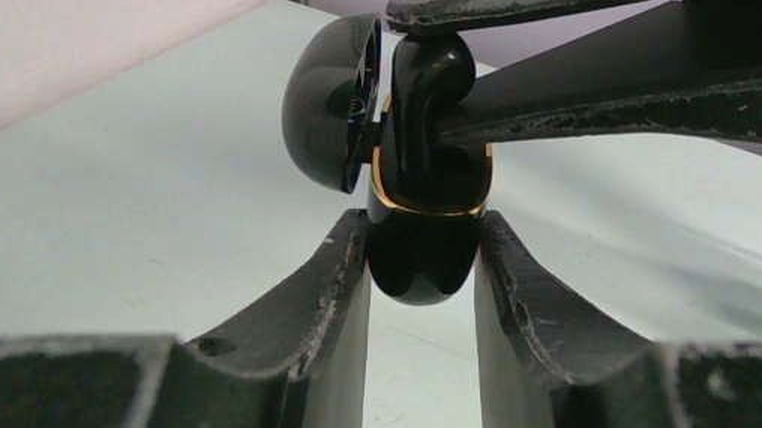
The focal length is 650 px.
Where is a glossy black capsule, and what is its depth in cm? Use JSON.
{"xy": [327, 99], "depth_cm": 11.6}
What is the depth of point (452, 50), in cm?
11.1
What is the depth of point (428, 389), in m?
0.430
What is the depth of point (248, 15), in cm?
86.9
